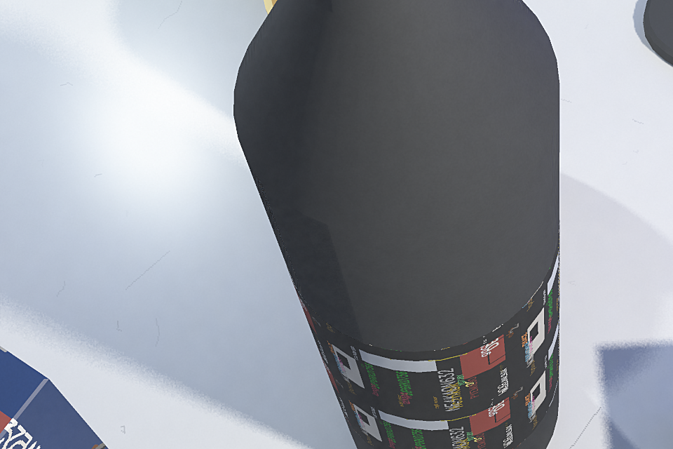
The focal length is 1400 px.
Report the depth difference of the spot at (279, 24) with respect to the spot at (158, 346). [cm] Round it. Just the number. -26
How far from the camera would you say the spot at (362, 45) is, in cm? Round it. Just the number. 33
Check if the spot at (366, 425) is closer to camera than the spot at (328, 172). no
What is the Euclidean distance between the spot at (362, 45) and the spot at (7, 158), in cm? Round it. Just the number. 38
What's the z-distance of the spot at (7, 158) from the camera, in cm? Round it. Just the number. 67
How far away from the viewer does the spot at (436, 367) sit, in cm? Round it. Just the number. 43
